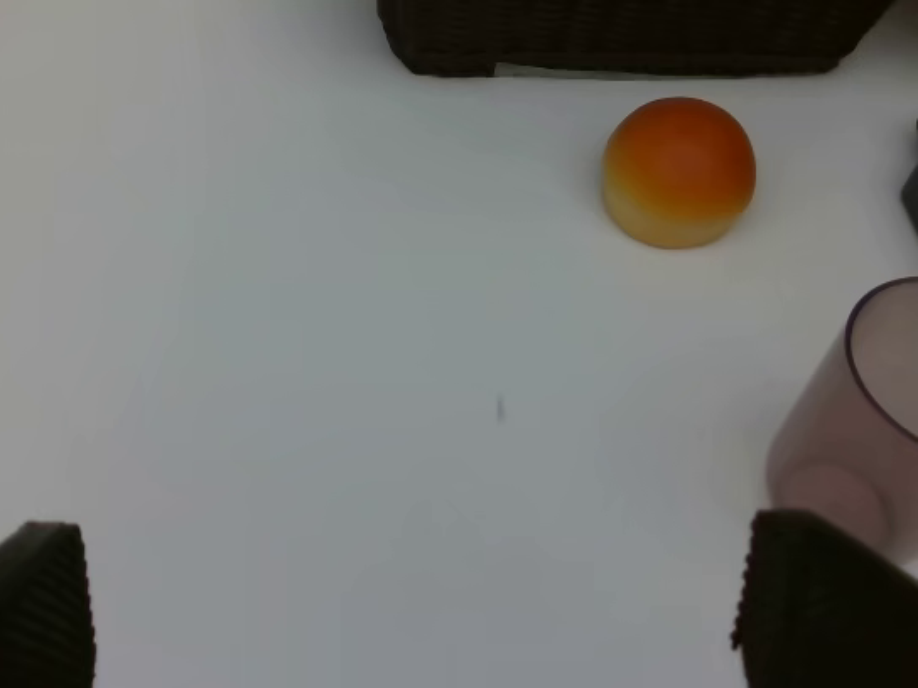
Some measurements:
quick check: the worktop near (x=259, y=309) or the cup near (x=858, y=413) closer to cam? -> the cup
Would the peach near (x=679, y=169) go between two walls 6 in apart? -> yes
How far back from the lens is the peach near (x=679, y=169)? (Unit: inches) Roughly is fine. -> approx. 17 in
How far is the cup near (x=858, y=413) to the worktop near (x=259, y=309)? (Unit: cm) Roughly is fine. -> approx. 24 cm
